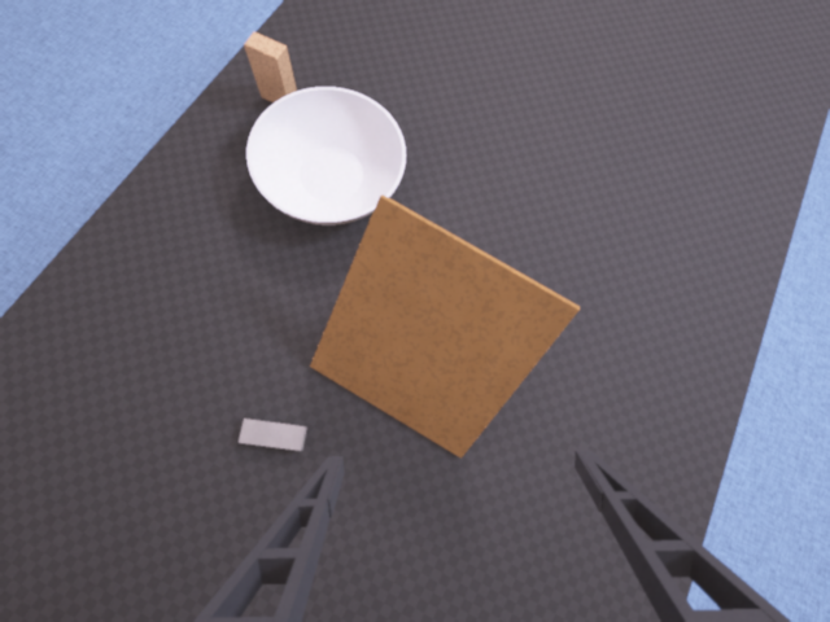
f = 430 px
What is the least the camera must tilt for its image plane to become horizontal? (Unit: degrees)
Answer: 17
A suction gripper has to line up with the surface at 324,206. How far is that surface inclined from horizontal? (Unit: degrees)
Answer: 26
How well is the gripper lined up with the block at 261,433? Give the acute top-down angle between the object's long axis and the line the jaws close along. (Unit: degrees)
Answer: 9
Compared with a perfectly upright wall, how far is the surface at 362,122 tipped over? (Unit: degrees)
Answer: 49
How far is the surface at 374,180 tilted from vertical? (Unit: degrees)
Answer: 62
